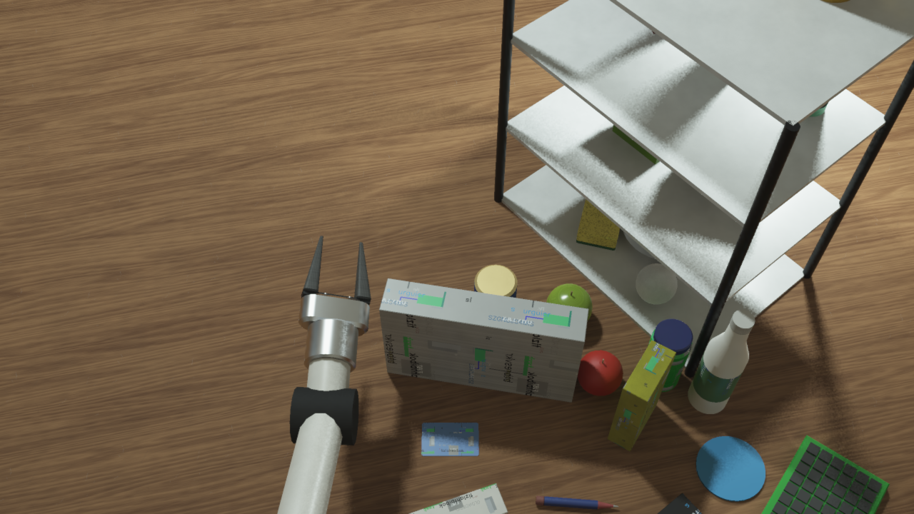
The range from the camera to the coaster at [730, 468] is 1.40 m.
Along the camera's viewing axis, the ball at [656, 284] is 1.52 m out.
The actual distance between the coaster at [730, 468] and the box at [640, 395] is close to 0.23 m.
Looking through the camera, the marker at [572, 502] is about 1.37 m away.
